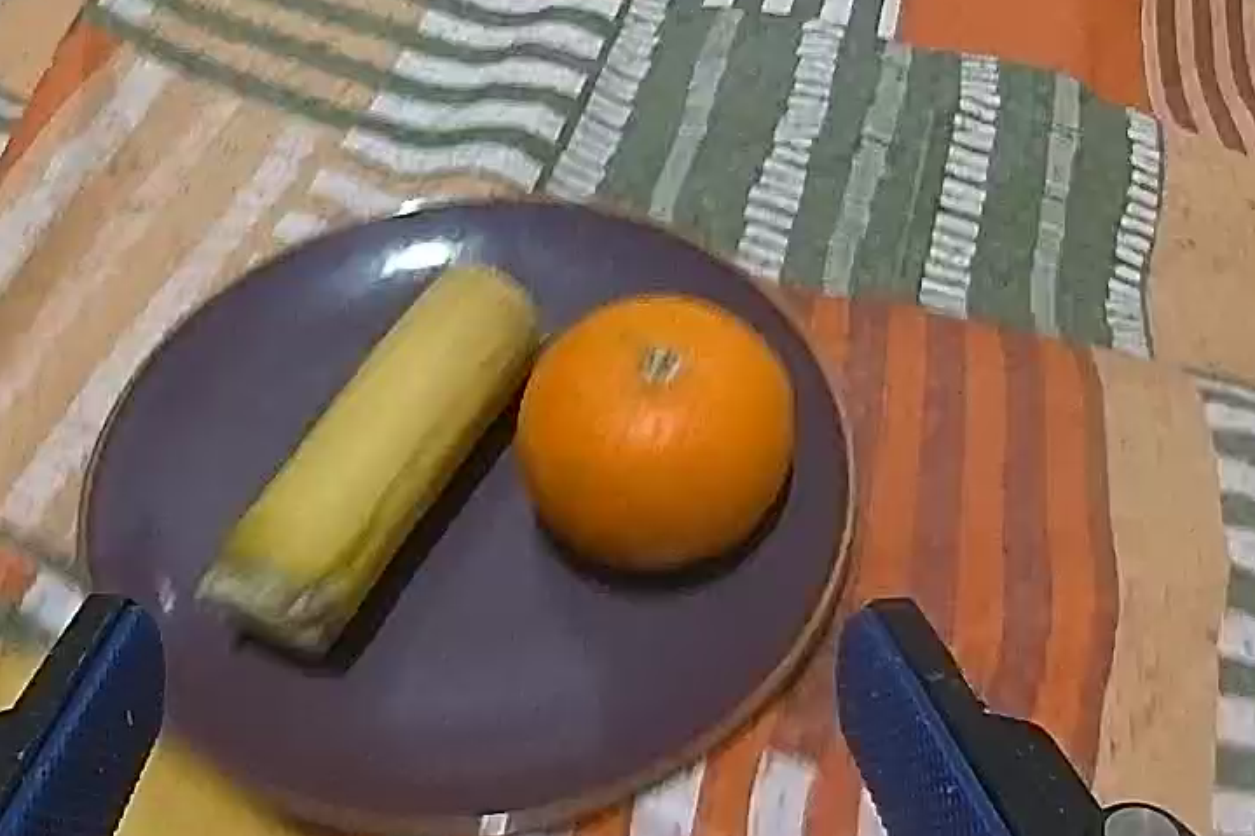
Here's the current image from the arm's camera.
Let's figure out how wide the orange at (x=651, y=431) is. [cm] about 6cm
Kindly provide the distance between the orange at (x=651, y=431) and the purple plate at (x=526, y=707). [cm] about 7cm
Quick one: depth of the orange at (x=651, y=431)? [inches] about 9in
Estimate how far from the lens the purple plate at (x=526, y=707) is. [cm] about 22cm
